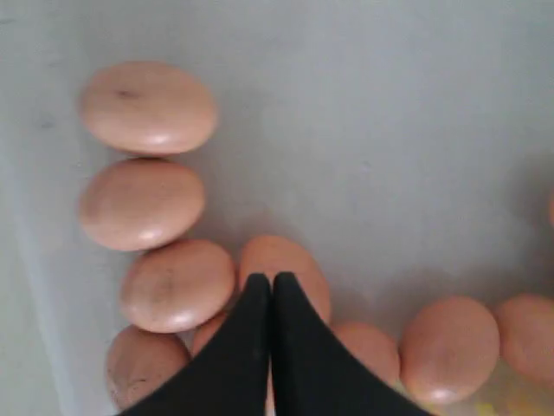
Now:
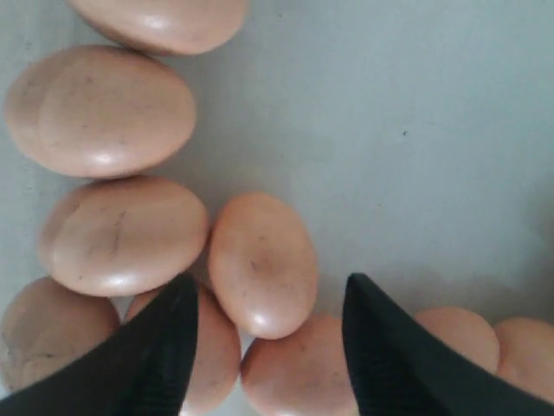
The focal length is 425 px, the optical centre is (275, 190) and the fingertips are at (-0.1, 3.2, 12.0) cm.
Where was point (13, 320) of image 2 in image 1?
[114, 358]
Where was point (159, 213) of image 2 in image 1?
[195, 264]
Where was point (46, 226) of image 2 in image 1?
[121, 289]
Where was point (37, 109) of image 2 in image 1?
[98, 211]
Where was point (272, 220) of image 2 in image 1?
[275, 253]
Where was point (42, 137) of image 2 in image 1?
[105, 229]
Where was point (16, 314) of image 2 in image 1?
[115, 354]
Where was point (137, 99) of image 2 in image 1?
[160, 190]
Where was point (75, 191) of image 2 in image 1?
[135, 261]
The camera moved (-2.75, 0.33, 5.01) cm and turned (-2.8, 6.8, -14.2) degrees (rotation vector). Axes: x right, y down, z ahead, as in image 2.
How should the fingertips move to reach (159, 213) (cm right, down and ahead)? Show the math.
Match in image 1: (195, 264)
Lens distortion: small
Corrected for the turn = (195, 264) rotated by (2.8, -6.8, 14.2) degrees = (129, 216)
Disparity in x = 129 - 159 = -30 px
Pixels from centre = 129 - 275 = -146 px
Depth = (focal length × move right - pixels from centre × move ahead) / disparity = (425 × (-2.75) - (-146) × 5.01) / (-30) = (-1168.75 - (-731.46)) / (-30) = -437.29 / (-30) = 14.6 cm
Right of the camera = (x - centre x) × depth / focal length = (159 - 275) × 14.6 / 425 = -4.0 cm
Down from the camera = (y - centre y) × depth / focal length = (213 - 190) × 14.6 / 425 = 0.8 cm
Offset = (right, down, depth) - fingertips = (-4.0, 0.8, 14.6) - (-0.1, 3.2, 12.0) = (-3.9, -2.4, 2.6) cm
Between the fingers? no
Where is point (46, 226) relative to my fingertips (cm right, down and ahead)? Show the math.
Match in image 1: (121, 289)
Lens distortion: small
Corrected for the turn = (121, 289) rotated by (2.8, -6.8, 14.2) degrees = (45, 223)
Disparity in y = 223 - 226 = -3 px, too small to triangulate
Depth ≈ 14.2 cm
Right of the camera = (x - centre x) × depth / focal length = (46 - 275) × 14.2 / 425 = -7.7 cm
Down from the camera = (y - centre y) × depth / focal length = (226 - 190) × 14.2 / 425 = 1.2 cm
Offset = (right, down, depth) - fingertips = (-7.7, 1.2, 14.2) - (-0.1, 3.2, 12.0) = (-7.6, -2.0, 2.2) cm
Between the fingers? no
